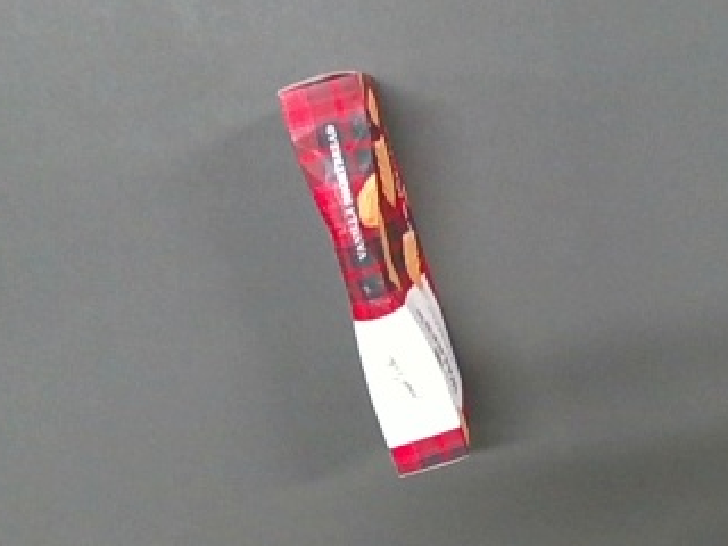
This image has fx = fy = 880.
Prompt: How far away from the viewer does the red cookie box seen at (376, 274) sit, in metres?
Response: 0.466 metres.

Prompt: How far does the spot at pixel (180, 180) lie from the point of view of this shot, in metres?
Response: 0.554 metres.

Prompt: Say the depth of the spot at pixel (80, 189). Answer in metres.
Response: 0.559 metres.

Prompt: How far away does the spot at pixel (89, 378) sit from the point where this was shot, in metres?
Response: 0.579 metres.

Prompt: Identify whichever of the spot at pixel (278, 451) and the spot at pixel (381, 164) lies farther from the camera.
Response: The spot at pixel (278, 451).

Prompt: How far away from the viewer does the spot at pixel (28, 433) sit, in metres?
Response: 0.587 metres.

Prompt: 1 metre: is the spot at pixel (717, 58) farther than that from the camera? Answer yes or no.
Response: No.

